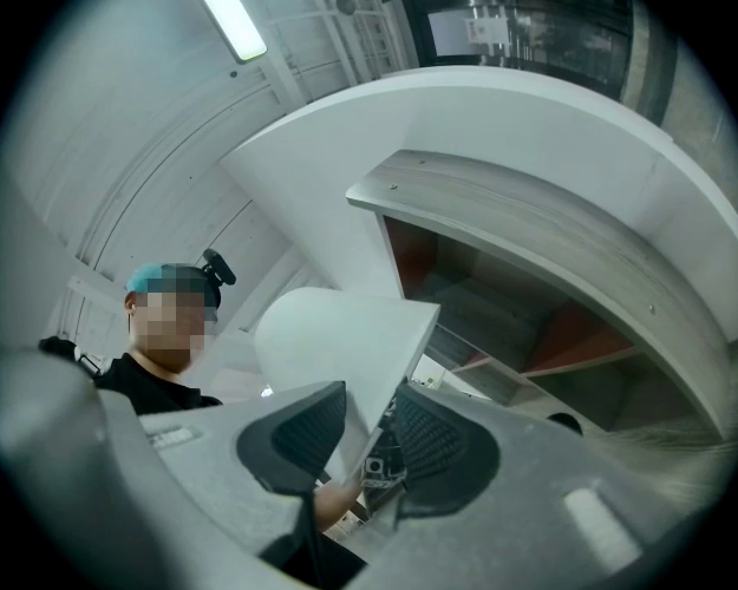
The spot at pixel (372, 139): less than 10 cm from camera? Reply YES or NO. NO
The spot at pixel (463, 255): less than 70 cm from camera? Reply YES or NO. YES
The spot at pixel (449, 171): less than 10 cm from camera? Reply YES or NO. NO
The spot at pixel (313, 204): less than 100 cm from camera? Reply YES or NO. YES
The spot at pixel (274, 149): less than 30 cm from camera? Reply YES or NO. NO
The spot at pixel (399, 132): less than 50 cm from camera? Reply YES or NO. YES
